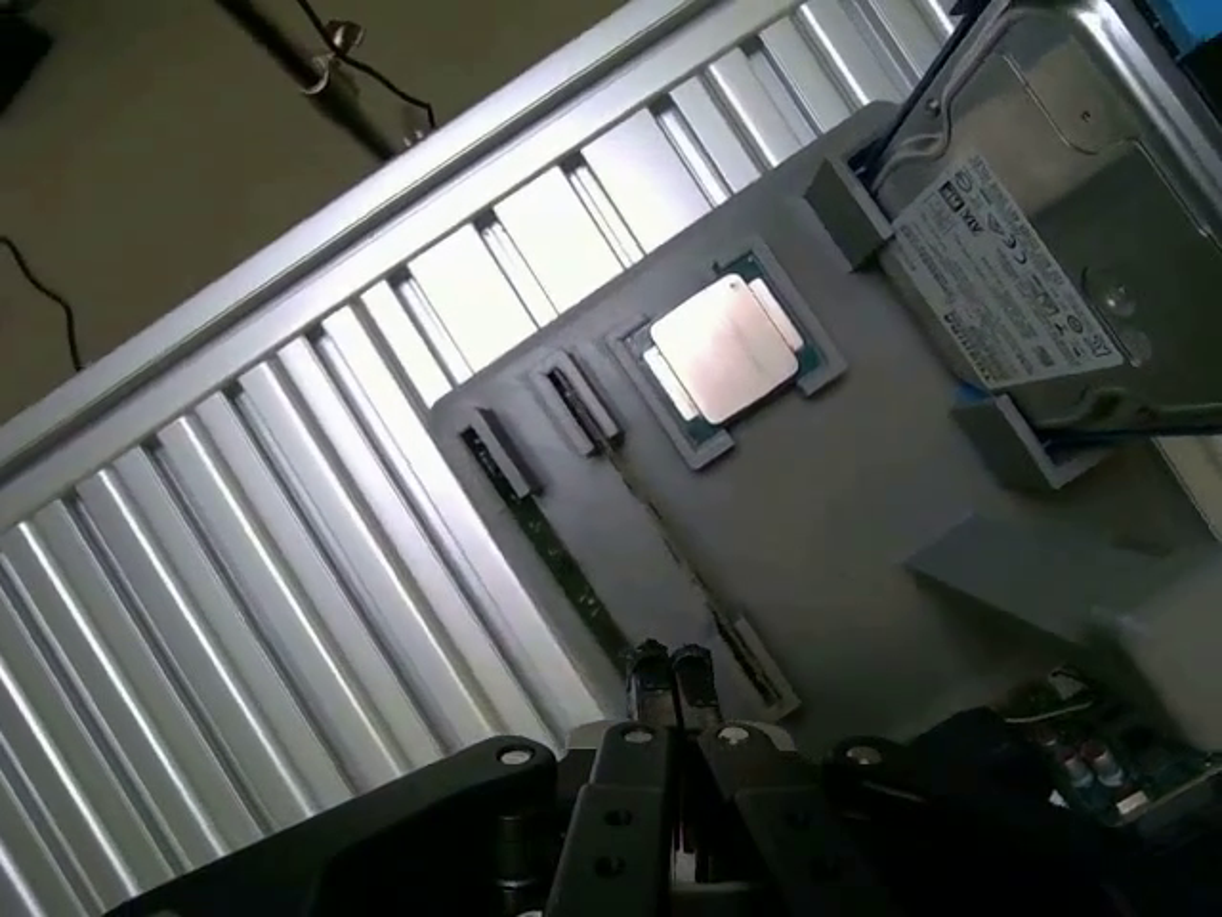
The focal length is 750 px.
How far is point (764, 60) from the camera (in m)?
0.280
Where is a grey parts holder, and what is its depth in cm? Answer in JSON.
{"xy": [860, 495], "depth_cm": 26.6}
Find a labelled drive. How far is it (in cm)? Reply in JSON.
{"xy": [1003, 268], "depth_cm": 18.9}
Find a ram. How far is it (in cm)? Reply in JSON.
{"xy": [569, 564], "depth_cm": 26.9}
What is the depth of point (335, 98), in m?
0.491
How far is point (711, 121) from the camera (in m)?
0.279
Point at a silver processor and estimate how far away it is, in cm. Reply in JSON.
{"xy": [732, 348], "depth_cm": 25.5}
